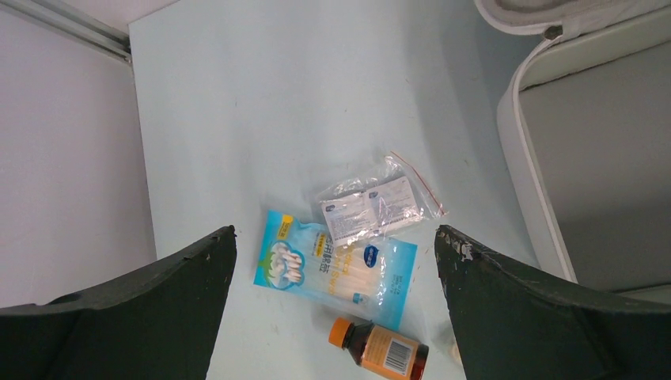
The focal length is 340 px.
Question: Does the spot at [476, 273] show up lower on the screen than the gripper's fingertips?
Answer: Yes

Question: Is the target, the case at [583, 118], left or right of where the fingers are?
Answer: Right

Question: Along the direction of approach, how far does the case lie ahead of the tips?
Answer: 6.9in

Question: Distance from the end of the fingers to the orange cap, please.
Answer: 9.6in

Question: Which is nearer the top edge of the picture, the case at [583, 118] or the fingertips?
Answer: The case at [583, 118]

